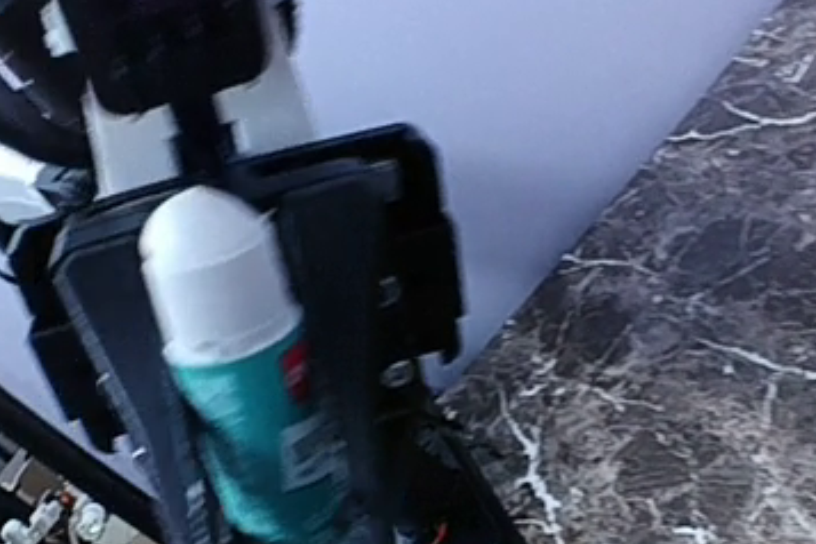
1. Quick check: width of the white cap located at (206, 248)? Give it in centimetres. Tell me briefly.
The estimated width of the white cap located at (206, 248) is 2.2 centimetres.
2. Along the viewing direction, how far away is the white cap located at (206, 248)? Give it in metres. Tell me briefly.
The estimated depth of the white cap located at (206, 248) from the camera is 0.117 metres.
